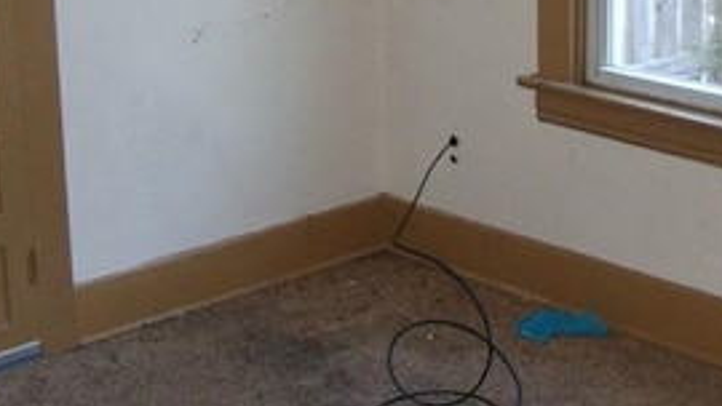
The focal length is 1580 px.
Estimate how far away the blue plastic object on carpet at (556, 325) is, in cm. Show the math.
Edges: (515, 333), (608, 325)
Physical span ≈ 23.2 cm
Apparent span = √((608 - 515)² + (333 - 325)²) = 93 px
Distance from the camera = focal length × physical span / apparent span = 1580 × 23.2 / 93 = 394.2 cm
